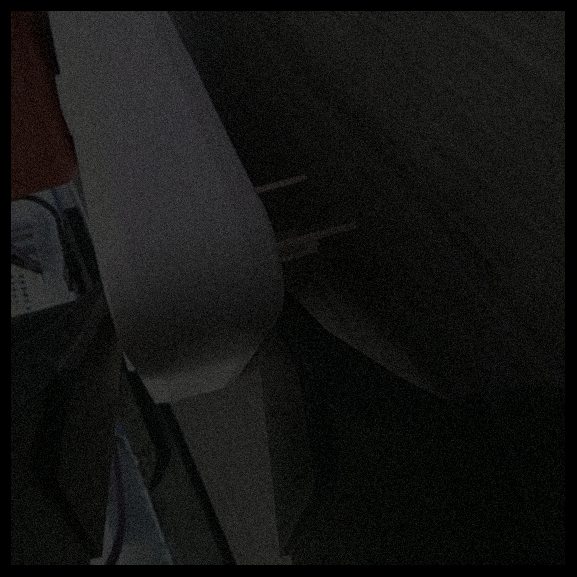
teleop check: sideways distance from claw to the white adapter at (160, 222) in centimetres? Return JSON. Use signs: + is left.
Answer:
{"left_cm": 0.5}
